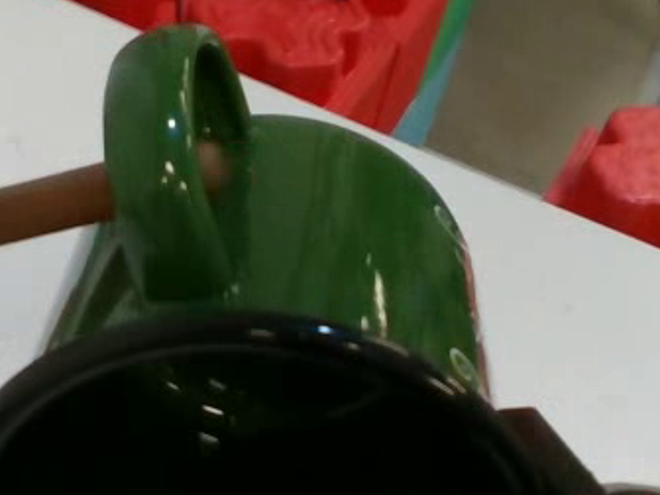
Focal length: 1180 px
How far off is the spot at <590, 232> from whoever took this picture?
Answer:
26.4in
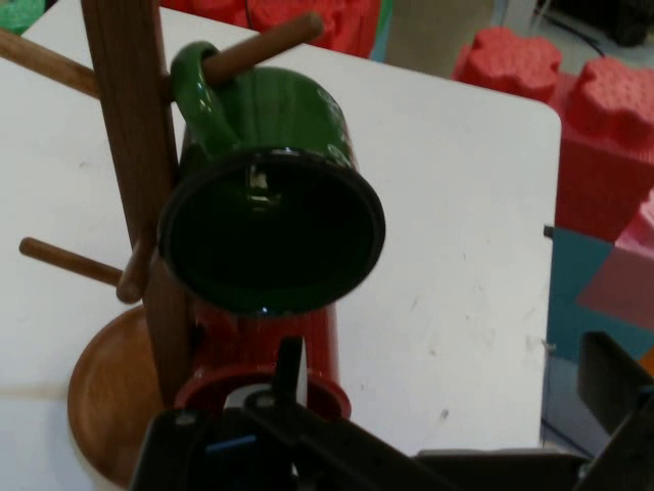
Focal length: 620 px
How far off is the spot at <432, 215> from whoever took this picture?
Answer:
22.5in
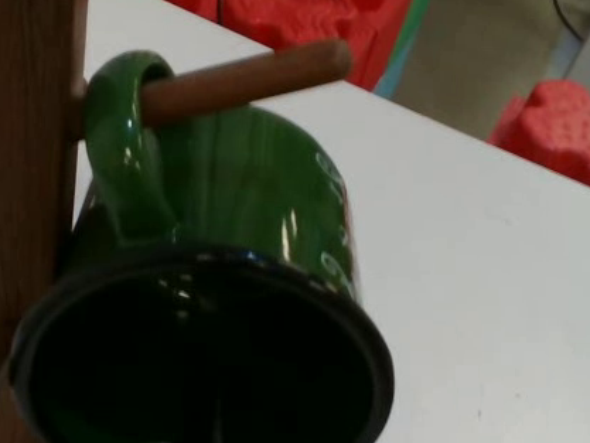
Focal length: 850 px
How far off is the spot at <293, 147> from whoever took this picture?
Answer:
8.4in
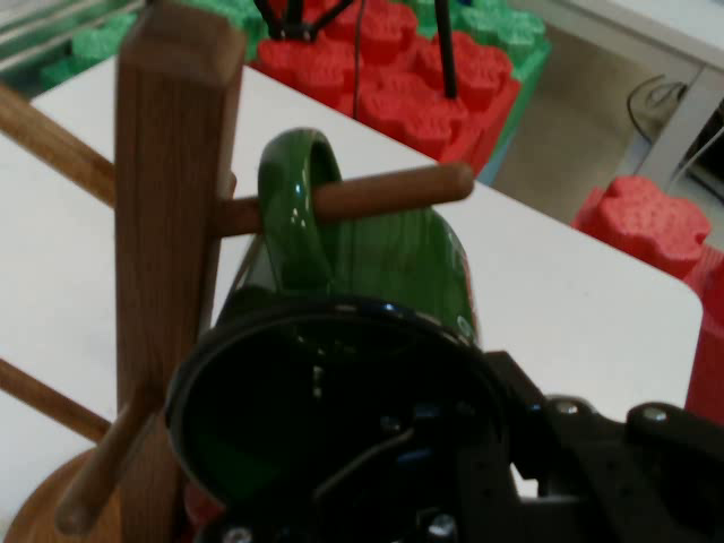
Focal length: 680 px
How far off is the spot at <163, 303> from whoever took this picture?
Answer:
6.9in
